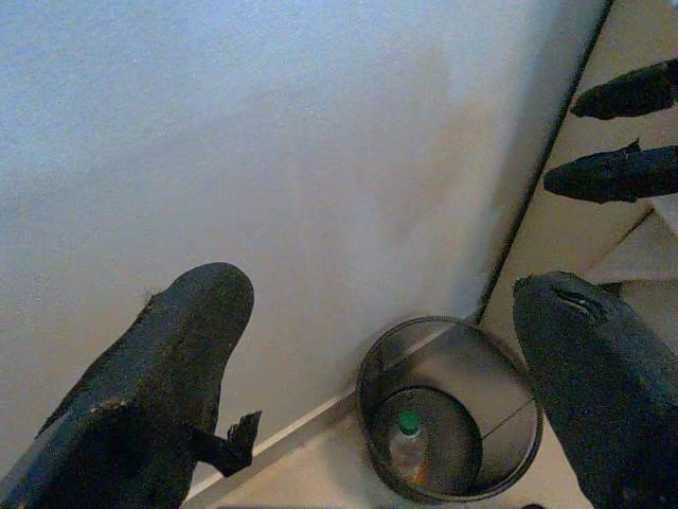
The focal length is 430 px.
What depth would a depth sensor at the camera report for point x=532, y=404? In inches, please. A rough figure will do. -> 26 inches
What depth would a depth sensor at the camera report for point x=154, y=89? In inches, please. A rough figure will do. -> 10 inches
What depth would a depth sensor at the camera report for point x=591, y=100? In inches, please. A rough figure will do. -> 10 inches
